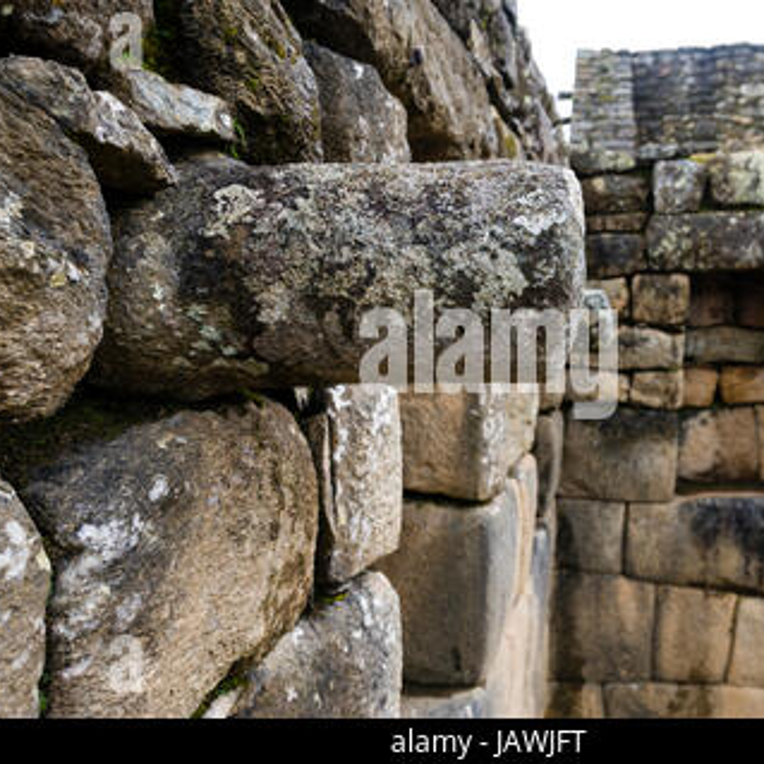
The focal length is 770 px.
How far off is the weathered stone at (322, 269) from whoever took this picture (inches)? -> 30.8 inches.
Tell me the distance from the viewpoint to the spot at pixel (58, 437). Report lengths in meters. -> 0.767 meters.
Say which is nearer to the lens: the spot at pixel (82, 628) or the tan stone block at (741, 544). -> The spot at pixel (82, 628).
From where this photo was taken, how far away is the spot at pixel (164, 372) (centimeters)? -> 81.3 centimeters.
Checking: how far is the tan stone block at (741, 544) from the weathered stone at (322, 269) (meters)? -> 2.067 meters.
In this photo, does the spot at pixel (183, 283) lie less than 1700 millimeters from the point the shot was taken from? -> Yep.
